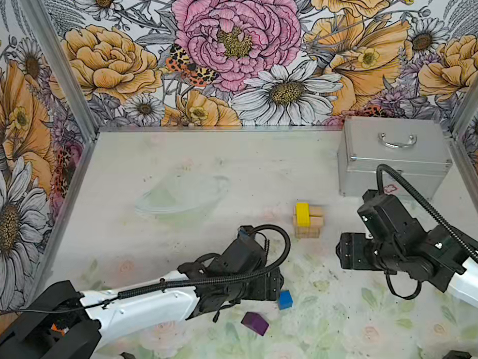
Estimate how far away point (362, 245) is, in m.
0.697
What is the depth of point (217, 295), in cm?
62.4
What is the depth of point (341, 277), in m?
0.922
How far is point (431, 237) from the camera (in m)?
0.552
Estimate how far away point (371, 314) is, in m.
0.864
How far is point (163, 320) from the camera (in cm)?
56.3
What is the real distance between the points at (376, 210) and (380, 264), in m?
0.114
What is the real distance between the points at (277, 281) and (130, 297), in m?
0.340
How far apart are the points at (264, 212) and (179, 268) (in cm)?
44.5
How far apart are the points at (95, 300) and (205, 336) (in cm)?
42.1
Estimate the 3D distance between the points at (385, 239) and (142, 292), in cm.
37.2
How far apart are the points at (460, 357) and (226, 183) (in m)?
0.693
